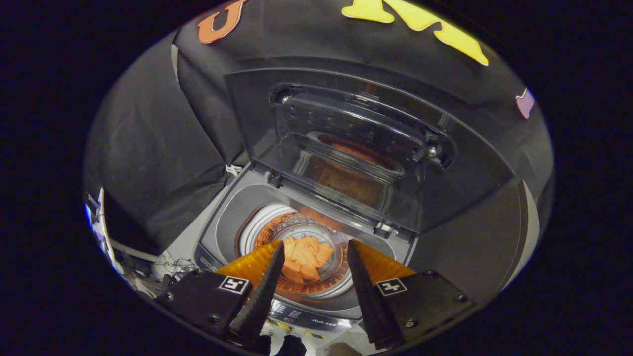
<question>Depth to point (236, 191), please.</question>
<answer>approximately 9.8 inches</answer>
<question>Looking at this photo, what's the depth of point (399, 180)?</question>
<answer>approximately 6.2 inches</answer>
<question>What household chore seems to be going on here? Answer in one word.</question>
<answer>Laundry</answer>
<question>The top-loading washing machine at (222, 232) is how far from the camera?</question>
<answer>approximately 9.0 inches</answer>
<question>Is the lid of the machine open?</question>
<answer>Yes, the lid is raised.</answer>
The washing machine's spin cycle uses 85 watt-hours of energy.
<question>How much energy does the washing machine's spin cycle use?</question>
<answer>It uses 85 watt-hours.</answer>
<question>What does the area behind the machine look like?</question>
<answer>It is covered in dark black material with large colourful letter-like shapes on it.</answer>
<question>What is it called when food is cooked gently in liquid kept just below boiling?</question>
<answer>Simmering</answer>
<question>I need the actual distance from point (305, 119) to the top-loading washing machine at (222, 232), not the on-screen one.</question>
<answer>approximately 9.9 inches</answer>
